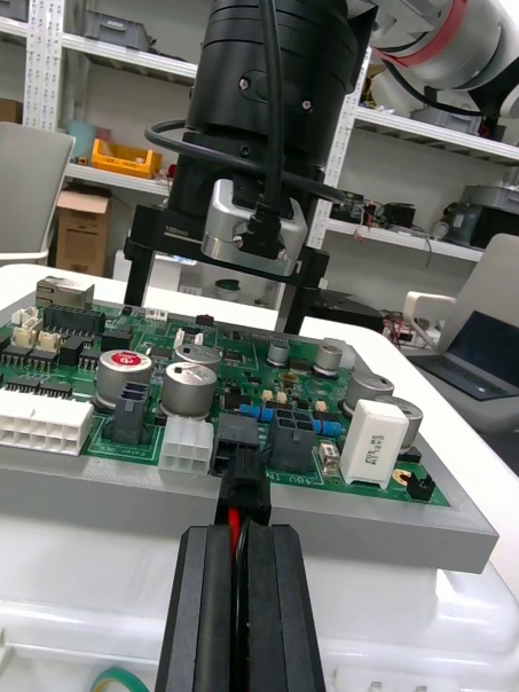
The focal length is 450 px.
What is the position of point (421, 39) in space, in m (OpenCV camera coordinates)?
(0.106, -0.201, 0.289)

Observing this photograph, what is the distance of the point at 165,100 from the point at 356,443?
2674 mm

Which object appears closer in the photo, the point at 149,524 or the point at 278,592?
the point at 278,592

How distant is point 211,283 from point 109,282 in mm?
1978

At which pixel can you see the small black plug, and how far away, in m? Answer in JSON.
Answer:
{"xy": [240, 474], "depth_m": 0.112}

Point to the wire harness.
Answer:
(237, 494)

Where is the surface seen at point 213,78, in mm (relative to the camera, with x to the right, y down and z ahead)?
(-25, -144, 237)

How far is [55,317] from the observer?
20.9cm

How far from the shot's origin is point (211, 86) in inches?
9.38

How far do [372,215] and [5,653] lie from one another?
2695 mm

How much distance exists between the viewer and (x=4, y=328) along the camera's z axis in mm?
198

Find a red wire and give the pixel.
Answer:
(234, 531)

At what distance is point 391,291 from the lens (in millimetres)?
2874

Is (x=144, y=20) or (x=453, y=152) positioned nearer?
(x=144, y=20)

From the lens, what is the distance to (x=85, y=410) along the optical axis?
13.2cm

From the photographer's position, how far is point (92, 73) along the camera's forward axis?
2290mm

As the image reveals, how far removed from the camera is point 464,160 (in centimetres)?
274.6

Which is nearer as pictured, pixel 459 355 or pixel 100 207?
pixel 459 355

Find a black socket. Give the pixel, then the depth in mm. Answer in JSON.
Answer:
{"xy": [235, 432], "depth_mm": 135}

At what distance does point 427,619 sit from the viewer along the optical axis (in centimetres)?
14.6

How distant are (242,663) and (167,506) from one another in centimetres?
5.0

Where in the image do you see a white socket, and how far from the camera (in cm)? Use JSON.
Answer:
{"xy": [187, 441], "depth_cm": 12.9}
